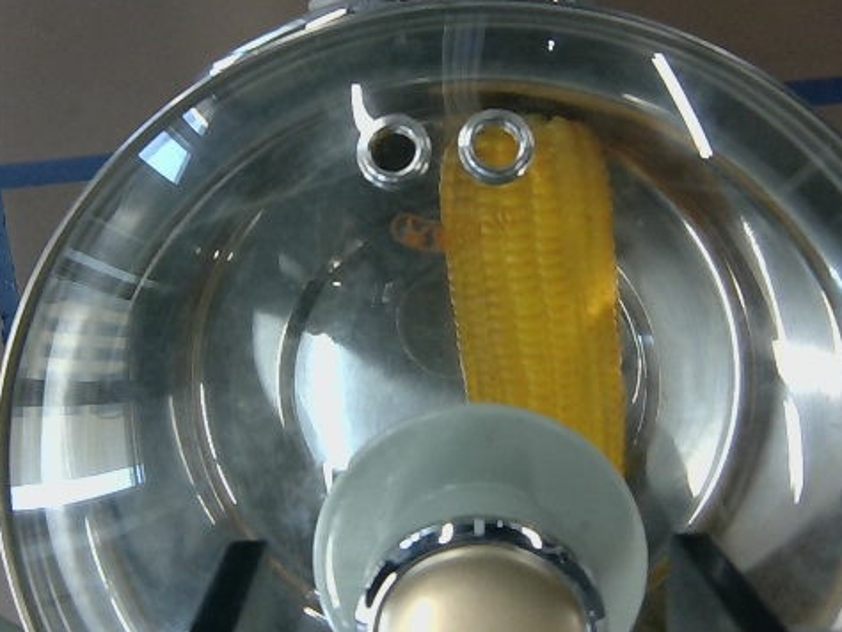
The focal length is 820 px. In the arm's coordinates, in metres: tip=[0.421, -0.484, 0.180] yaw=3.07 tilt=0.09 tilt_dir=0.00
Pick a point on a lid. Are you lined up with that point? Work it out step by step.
Lid: pixel (215, 316)
Where the gripper would land: (466, 567)
Gap right in the picture ≈ -0.076 m
Gap up in the picture ≈ 0.036 m
Picture right, in the arm's axes = (cos(yaw), sin(yaw)) = (cos(3.07), sin(3.07)) = (-0.997, 0.072)
Picture up, in the arm's axes = (-sin(yaw), cos(yaw)) = (-0.072, -0.997)
Move = gap right × picture right + gap up × picture up = -0.076 × (-0.997, 0.072) + 0.036 × (-0.072, -0.997) = (0.073, -0.041) m
Target = tip + move = (0.421, -0.484) + (0.073, -0.041) = (0.494, -0.525) m
Length of the move = √(0.073² + (-0.041)²) = 0.084 m
Lined up (within 0.02 m)? 0.084 ≥ 0.02, so no
